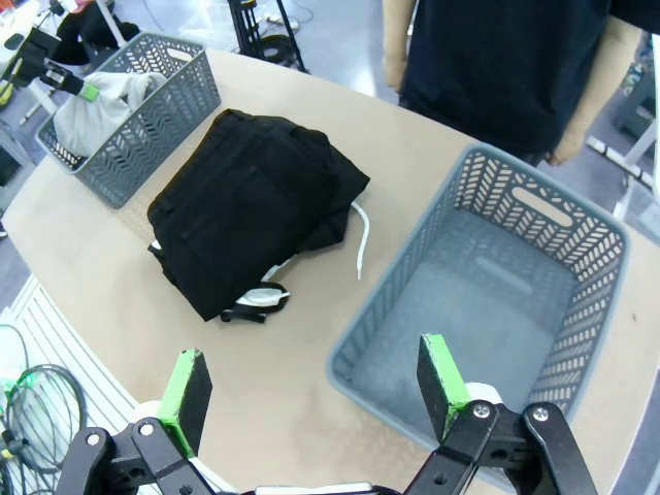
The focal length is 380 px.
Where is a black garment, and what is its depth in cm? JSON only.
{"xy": [264, 193], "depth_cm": 43.7}
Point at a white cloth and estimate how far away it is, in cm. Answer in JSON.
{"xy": [86, 124], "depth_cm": 49.0}
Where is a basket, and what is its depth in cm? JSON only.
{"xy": [509, 268], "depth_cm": 44.8}
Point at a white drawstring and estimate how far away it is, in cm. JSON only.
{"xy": [356, 206], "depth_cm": 51.1}
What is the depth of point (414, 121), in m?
0.569
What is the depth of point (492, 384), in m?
0.396
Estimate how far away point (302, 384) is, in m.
0.426
